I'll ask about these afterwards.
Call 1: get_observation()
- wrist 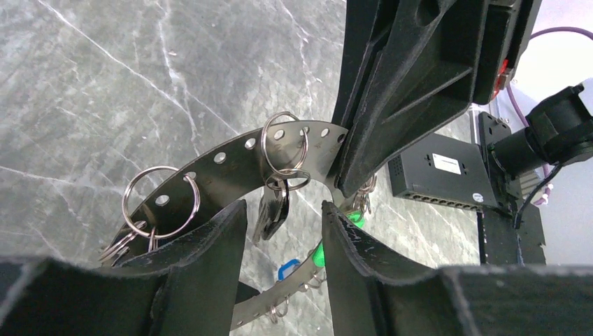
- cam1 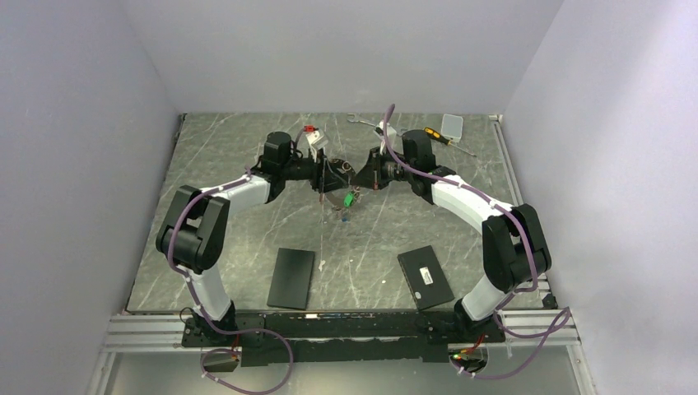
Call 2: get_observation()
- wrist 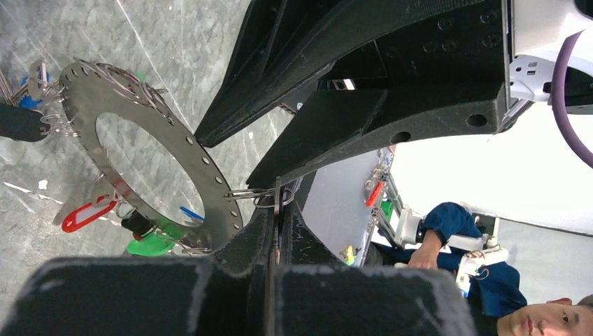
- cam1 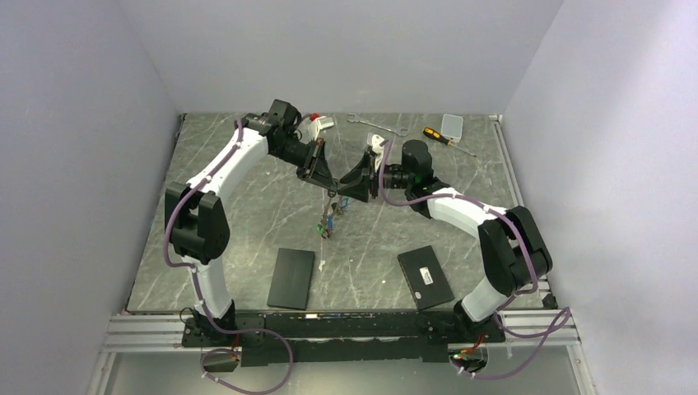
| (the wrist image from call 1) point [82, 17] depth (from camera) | 31.5 centimeters |
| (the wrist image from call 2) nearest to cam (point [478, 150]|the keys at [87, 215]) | the keys at [87, 215] |
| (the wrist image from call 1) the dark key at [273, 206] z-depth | 13.0 centimeters |
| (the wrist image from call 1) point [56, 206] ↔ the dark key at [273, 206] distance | 20.6 centimeters |
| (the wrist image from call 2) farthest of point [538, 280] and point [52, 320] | point [538, 280] |
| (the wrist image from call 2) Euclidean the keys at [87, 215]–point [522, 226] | 286.3 centimeters |
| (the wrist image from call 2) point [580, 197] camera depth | 167.0 centimeters |
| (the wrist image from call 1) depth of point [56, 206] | 23.4 centimeters |
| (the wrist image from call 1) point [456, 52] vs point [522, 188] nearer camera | point [456, 52] |
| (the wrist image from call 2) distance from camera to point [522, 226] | 232.6 centimeters |
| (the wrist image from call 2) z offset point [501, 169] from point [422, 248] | 55.8 centimeters |
